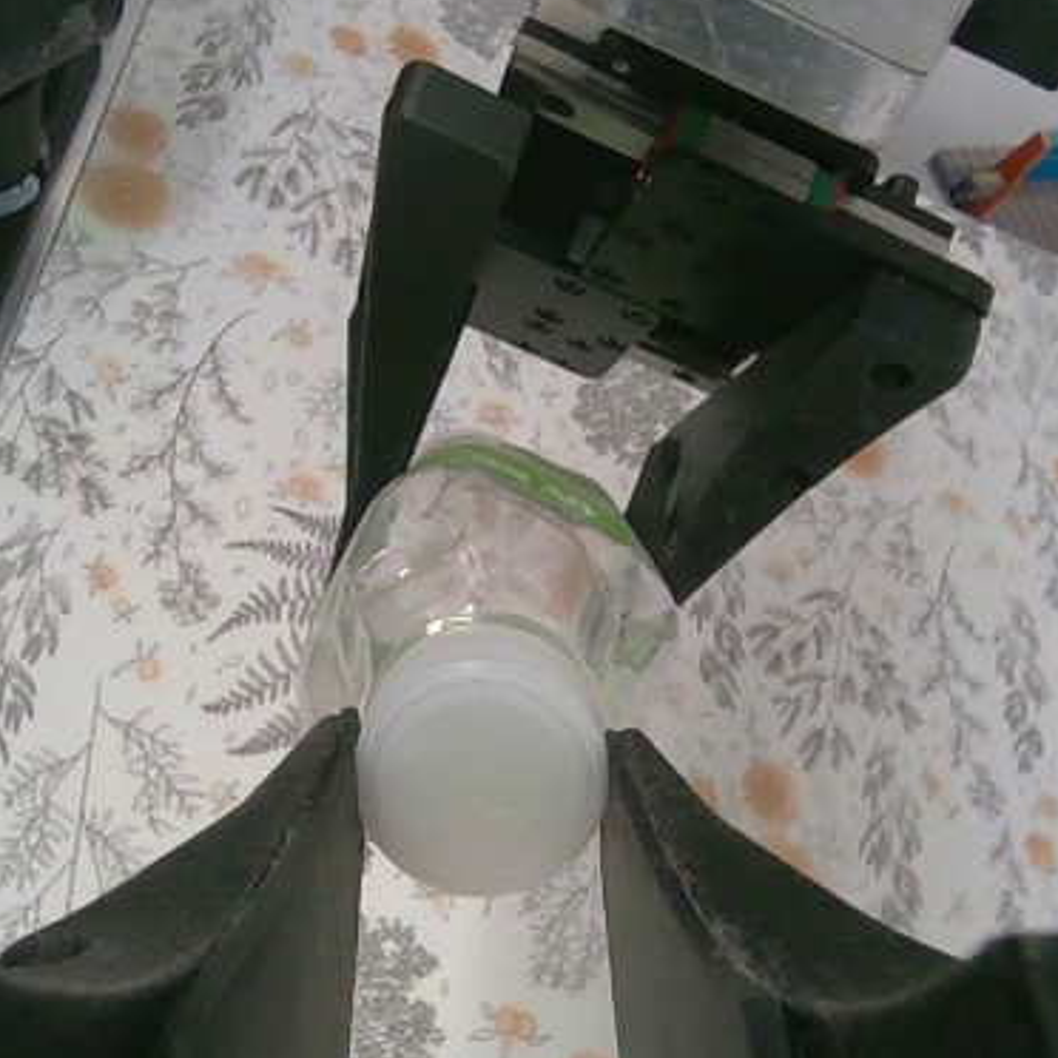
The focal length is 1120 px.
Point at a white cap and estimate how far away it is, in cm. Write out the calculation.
Position in the image: (479, 757)
Edge pixels: (482, 624), (482, 894)
Span in pixels = 894 − 624 = 270 px
Physical span ≈ 3.4 cm
Distance = focal length × physical span ÷ span in pixels = 1120 × 3.4 ÷ 270 = 14.1 cm
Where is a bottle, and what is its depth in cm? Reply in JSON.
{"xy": [490, 627], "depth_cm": 14.8}
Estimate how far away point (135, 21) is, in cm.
56.0
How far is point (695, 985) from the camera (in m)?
0.078
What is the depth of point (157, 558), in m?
0.458
